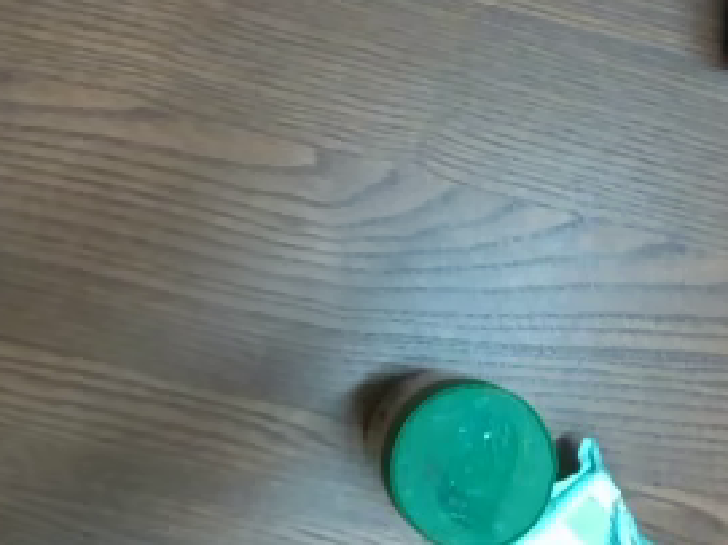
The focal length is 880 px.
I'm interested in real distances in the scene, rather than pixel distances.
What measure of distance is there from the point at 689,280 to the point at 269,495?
229 millimetres

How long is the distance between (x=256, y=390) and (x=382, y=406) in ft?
0.197

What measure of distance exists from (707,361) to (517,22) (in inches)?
7.49

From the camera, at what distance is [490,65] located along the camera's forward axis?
0.431 m

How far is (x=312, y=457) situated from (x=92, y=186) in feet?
0.537

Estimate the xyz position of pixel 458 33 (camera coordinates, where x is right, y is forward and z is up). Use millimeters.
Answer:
(45, 430, 115)

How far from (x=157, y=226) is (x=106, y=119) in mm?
56

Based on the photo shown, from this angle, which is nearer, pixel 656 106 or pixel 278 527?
pixel 278 527

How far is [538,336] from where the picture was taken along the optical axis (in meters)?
0.423

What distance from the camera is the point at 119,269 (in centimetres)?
40.6

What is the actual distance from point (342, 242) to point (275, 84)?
0.268 feet

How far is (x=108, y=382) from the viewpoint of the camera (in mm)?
402

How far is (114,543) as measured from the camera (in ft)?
1.304

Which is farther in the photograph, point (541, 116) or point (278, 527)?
point (541, 116)

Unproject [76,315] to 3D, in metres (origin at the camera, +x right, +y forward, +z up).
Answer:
(-0.134, 0.403, -0.020)

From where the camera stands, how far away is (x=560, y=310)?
16.75 inches

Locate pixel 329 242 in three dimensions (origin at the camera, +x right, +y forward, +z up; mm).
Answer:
(-17, 417, 13)

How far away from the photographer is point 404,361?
0.416 metres

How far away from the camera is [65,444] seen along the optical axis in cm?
39.8

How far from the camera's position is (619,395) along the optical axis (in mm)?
425
